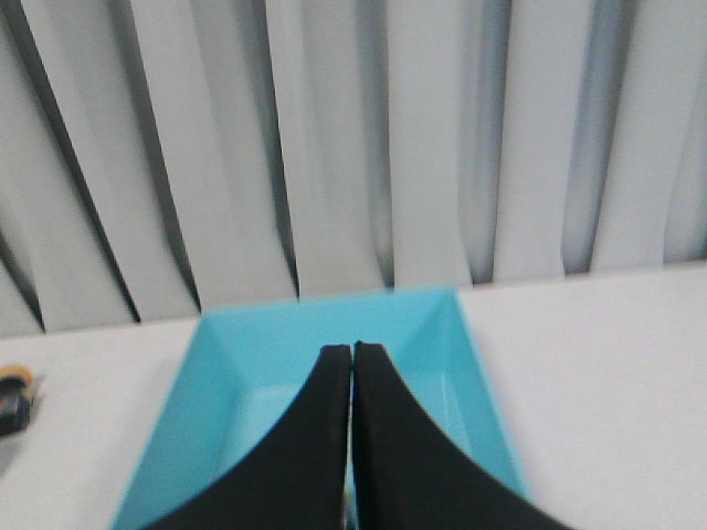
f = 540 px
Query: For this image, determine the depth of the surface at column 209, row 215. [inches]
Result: 24 inches.
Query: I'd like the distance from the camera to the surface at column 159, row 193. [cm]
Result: 62 centimeters.
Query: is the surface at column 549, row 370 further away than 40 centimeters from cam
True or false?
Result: True.
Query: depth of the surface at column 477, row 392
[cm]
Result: 42 centimeters.
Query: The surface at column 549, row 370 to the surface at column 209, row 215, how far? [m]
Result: 0.40 meters.
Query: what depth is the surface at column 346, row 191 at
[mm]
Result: 614 millimeters.
